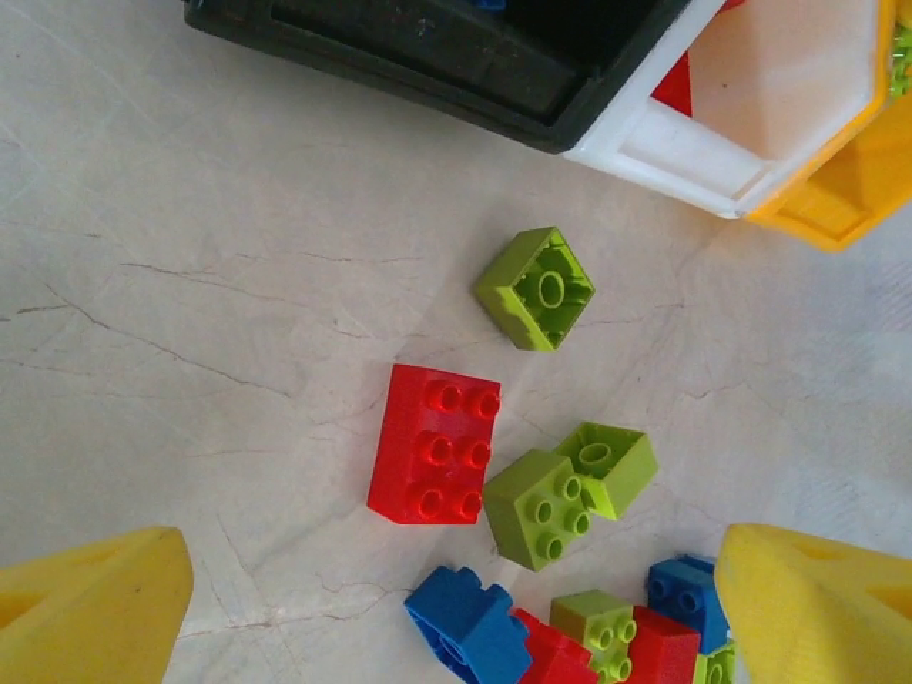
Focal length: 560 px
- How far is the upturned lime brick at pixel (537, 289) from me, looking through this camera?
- It's 19.4 centimetres away.
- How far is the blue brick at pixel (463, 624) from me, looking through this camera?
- It's 17.4 centimetres away.
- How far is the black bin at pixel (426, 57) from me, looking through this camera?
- It's 14.6 centimetres away.
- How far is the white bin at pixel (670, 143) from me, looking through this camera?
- It's 20.3 centimetres away.
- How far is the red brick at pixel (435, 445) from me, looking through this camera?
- It's 17.2 centimetres away.
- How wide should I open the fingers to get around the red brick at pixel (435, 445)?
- Roughly 3.6 centimetres.
